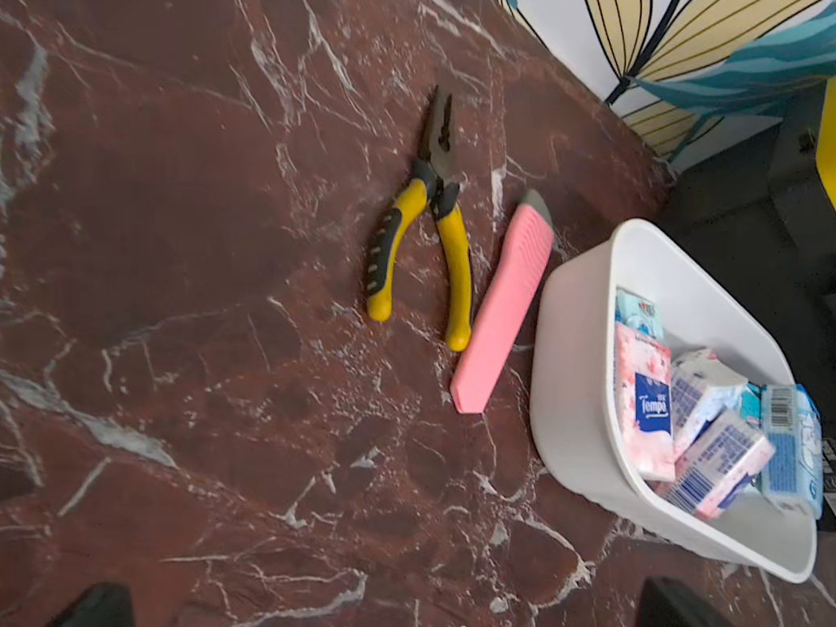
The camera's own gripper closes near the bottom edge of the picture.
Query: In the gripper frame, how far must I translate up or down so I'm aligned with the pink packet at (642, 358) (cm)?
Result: The up/down offset of the pink packet at (642, 358) from the tool axis, in the gripper frame, is 7.7 cm down.
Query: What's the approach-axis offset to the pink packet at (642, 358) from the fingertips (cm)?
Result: Estimated 19.3 cm.
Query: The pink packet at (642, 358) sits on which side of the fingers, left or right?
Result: Right!
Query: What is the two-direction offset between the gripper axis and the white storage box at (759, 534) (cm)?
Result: Aligning the claw with the white storage box at (759, 534) in the gripper's own frame takes 24.1 cm right and 19.4 cm down.
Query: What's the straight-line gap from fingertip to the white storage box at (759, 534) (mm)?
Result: About 358 mm from the white storage box at (759, 534).
